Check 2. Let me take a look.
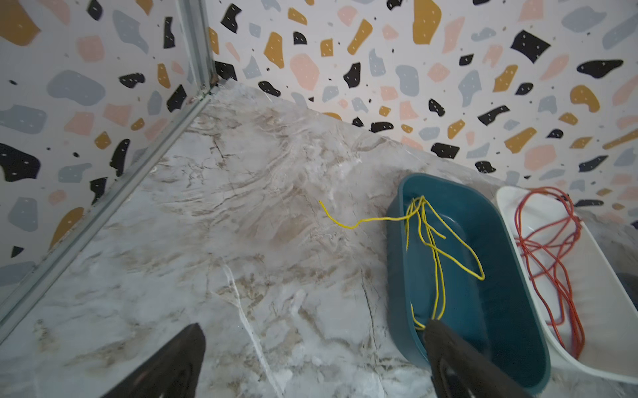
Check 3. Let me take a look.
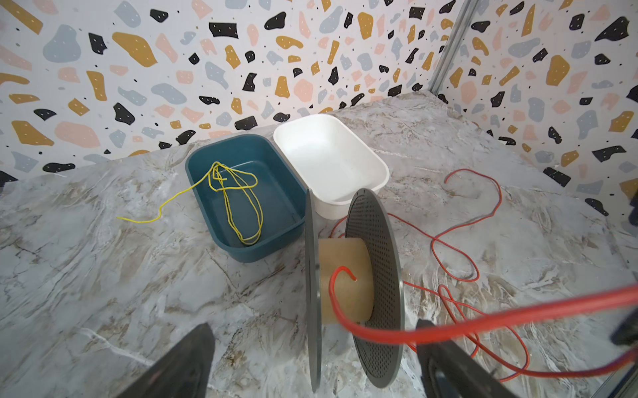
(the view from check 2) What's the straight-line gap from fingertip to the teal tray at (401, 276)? 18.8 centimetres
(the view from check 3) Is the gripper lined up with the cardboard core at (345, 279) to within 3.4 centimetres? no
